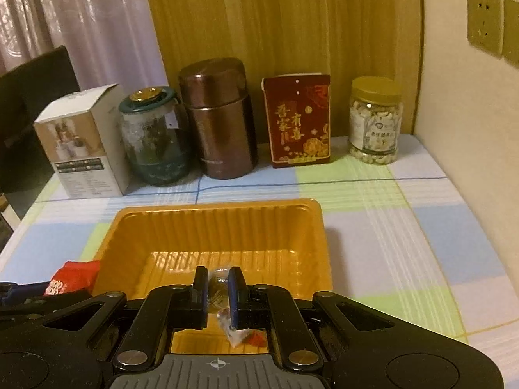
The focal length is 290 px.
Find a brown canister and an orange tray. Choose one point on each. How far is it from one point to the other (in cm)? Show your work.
Brown canister: at (214, 93), depth ≈ 42.2 cm
Orange tray: at (150, 248), depth ≈ 40.8 cm
Offset in the image plane ≈ 25.0 cm
Depth offset = 42.2 - 40.8 = 1.4 cm
Distance = sqrt(offset in the image plane^2 + depth offset^2) = sqrt(25.0^2 + 1.4^2) = 25.0 cm
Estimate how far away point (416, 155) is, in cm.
47.2
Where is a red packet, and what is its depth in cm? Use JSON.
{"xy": [297, 100], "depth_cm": 42.3}
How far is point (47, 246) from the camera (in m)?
0.453
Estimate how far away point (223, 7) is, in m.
0.412
